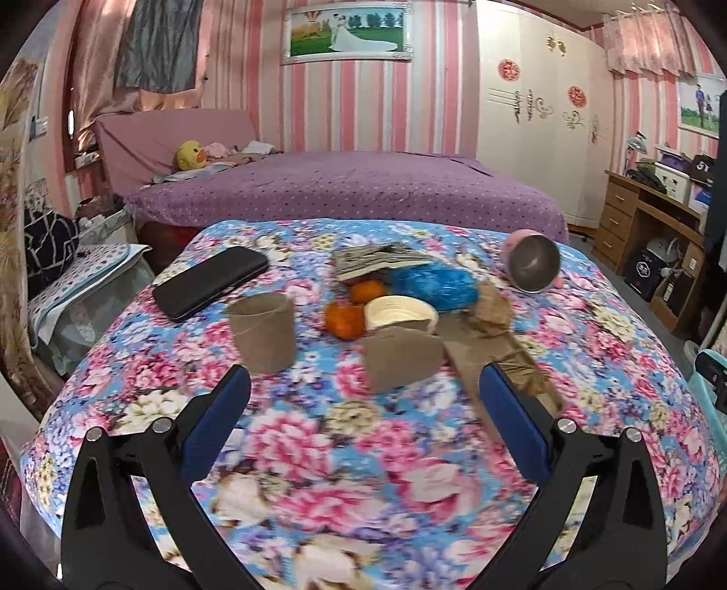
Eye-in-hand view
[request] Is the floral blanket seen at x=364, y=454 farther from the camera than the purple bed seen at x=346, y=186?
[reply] no
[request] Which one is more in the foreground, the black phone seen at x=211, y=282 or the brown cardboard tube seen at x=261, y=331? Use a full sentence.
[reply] Between the black phone seen at x=211, y=282 and the brown cardboard tube seen at x=261, y=331, the one more in the foreground is the brown cardboard tube.
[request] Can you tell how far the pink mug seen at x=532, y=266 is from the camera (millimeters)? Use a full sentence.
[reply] Relative to the camera, the pink mug seen at x=532, y=266 sits at a depth of 339 mm.
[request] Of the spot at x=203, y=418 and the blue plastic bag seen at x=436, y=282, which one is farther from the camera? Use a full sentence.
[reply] Looking at the blue plastic bag seen at x=436, y=282 and the spot at x=203, y=418, the one further back is the blue plastic bag seen at x=436, y=282.
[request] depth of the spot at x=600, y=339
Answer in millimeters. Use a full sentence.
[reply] The estimated depth of the spot at x=600, y=339 from the camera is 230 mm.
